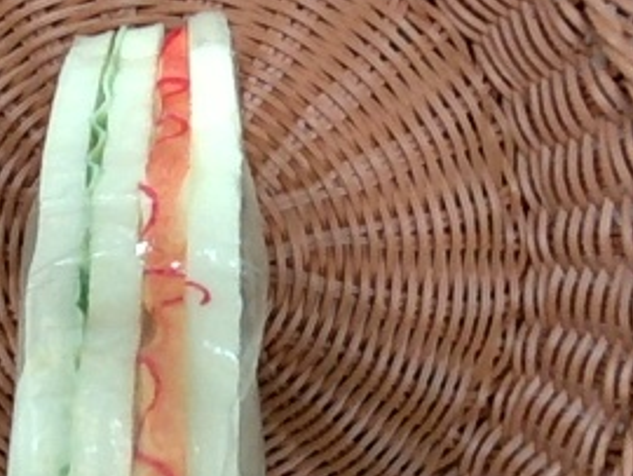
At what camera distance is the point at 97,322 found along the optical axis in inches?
7.47

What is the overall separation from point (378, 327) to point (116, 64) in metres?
0.117

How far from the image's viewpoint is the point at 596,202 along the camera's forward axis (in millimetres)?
259

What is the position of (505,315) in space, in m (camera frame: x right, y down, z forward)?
(0.057, 0.024, 0.289)

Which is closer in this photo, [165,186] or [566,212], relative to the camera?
[165,186]

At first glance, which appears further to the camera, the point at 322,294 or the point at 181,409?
the point at 322,294

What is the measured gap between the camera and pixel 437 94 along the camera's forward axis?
276 millimetres

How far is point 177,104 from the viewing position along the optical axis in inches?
8.31

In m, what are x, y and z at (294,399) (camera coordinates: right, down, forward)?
(-0.008, 0.051, 0.287)

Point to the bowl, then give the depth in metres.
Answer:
[493,130], 0.279 metres

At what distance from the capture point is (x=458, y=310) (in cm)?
28.3

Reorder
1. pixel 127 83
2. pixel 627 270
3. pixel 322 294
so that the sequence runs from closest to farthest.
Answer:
pixel 127 83 < pixel 627 270 < pixel 322 294

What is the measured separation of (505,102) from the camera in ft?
0.907

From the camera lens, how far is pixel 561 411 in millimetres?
270

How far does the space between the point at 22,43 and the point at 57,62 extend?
0.013 meters

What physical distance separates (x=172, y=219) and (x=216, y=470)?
0.182 ft

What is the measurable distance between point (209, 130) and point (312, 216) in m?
0.074

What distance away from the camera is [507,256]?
11.27 inches
